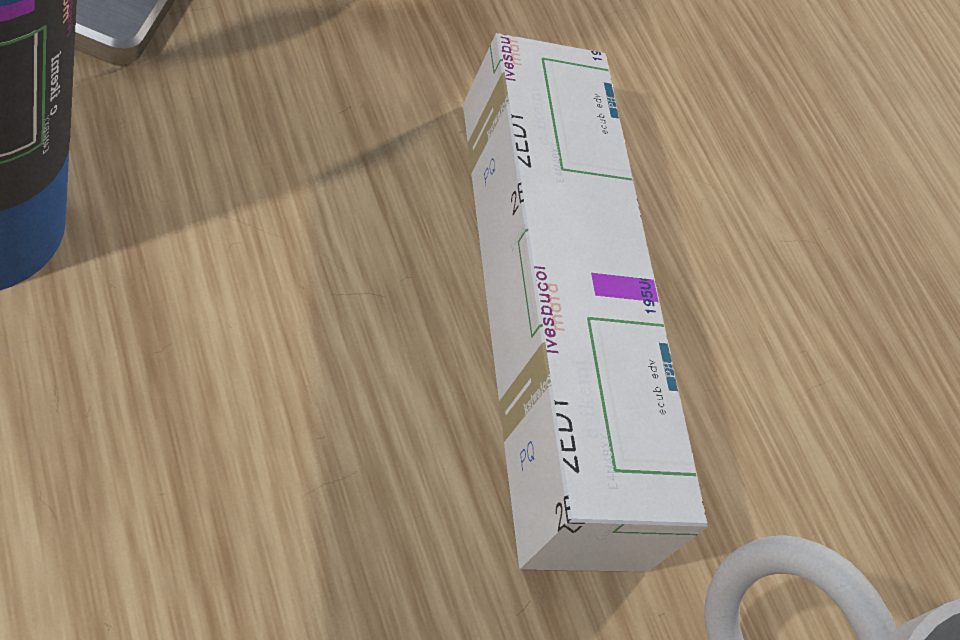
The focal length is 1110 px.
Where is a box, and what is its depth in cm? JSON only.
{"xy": [575, 318], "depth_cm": 34.9}
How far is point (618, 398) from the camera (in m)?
0.34
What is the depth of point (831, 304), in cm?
45.0
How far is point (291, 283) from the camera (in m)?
0.37
